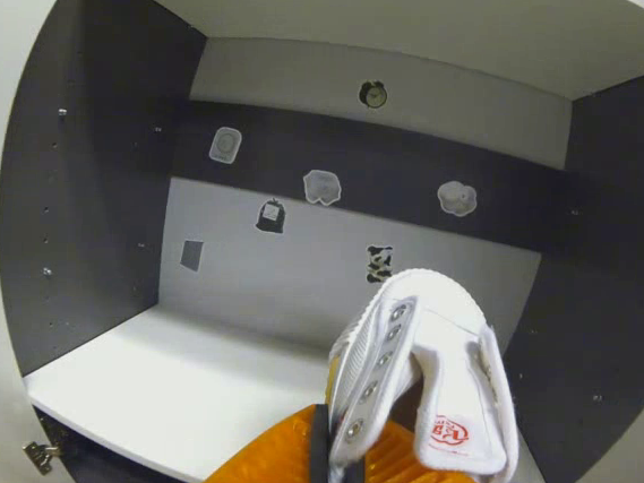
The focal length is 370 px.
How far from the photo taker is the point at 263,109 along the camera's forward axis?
418 mm

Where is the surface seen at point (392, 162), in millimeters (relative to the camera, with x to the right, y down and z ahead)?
(81, -104, 404)

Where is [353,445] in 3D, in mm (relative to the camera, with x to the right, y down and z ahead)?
(10, 72, 97)

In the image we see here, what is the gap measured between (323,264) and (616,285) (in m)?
0.324

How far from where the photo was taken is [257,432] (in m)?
0.273

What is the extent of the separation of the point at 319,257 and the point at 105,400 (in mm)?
304

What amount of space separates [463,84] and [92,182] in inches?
16.95

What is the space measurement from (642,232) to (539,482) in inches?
10.34

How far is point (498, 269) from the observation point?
40.2 cm

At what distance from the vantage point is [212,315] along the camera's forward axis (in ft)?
1.578

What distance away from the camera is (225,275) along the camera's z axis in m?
0.466

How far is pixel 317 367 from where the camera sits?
0.410m

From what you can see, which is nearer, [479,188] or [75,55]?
[75,55]

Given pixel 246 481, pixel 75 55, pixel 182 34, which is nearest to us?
pixel 246 481

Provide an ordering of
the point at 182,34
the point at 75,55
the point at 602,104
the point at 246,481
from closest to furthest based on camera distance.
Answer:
the point at 246,481 < the point at 75,55 < the point at 602,104 < the point at 182,34

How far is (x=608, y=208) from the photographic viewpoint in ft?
0.852

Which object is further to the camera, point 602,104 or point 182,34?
point 182,34

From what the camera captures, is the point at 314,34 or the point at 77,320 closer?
the point at 77,320

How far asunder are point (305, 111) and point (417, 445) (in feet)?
1.332

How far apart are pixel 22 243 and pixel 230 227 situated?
0.867ft

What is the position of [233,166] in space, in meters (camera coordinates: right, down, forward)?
(-0.111, -0.106, 0.437)

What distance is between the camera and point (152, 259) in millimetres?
457

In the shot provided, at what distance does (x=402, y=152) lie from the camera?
40.0cm
